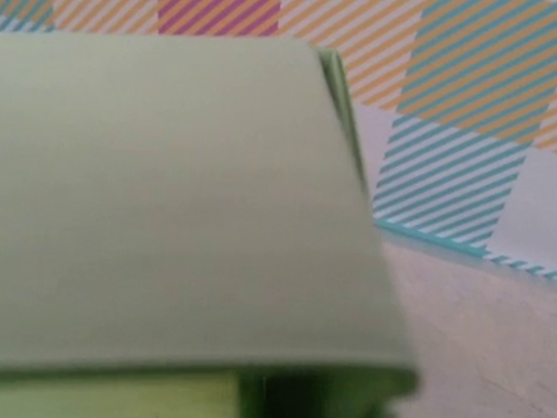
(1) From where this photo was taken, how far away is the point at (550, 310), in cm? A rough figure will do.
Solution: 38 cm
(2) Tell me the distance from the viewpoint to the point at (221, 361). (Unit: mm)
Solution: 71 mm
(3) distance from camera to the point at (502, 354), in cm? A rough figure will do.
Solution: 35 cm
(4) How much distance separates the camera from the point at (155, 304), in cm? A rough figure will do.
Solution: 8 cm
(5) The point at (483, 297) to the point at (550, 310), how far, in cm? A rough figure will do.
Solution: 4 cm
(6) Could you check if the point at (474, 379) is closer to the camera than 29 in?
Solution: yes
